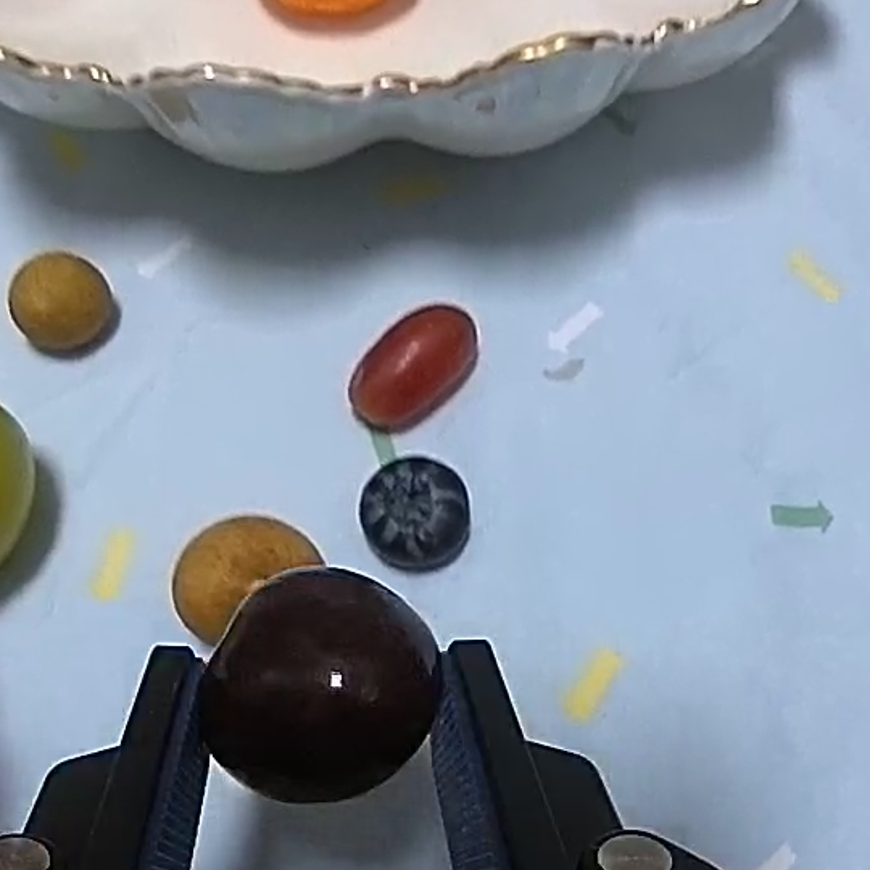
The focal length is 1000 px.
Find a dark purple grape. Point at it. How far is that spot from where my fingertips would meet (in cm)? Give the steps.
Where the fingertips would meet: pixel (325, 685), depth ~ 12.9 cm
Dark purple grape: pixel (319, 685), depth ~ 10.7 cm
Forward = object depth - fingertip depth = 10.7 - 12.9 = -2.2 cm
Right of the fingertips ~ -0.1 cm
Down from the fingertips ~ -0.6 cm
Total distance = sqrt(forward**2 + right**2 + down**2) = sqrt((-2.2)**2 + (-0.1)**2 + (-0.6)**2) = 2.3 cm
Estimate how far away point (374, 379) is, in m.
0.203
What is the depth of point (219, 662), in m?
0.115
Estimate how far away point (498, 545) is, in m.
0.193
